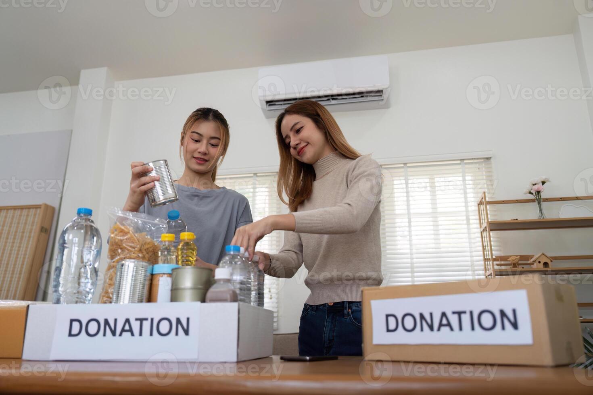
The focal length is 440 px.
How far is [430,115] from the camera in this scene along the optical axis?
3.04m

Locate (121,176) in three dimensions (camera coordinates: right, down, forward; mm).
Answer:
(-1315, -156, 3312)

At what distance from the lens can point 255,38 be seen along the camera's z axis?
3.01 metres

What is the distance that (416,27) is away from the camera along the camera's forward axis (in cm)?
289

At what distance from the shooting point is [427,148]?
2982mm

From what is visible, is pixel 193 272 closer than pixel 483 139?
Yes

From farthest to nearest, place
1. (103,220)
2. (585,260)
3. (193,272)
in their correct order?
(103,220), (585,260), (193,272)

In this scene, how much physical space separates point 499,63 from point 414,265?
4.99 feet

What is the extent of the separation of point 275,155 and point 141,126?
1100 millimetres

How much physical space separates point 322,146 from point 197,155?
39cm

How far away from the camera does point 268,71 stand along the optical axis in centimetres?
318

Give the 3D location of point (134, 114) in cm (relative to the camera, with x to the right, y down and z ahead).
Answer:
(-126, -65, 345)

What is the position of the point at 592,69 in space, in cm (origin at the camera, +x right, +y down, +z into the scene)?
(188, -82, 279)

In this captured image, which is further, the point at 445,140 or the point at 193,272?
the point at 445,140

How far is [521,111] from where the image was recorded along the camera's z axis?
2928 mm

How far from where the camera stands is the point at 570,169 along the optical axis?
9.08 ft

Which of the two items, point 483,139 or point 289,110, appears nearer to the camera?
point 289,110

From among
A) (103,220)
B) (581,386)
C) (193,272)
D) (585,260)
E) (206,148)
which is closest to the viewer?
(581,386)

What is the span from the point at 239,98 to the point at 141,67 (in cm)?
80

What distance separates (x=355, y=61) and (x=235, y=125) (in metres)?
0.98

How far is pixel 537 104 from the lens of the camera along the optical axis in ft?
9.57

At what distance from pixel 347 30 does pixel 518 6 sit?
1.05 meters

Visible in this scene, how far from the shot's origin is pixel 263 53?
318cm
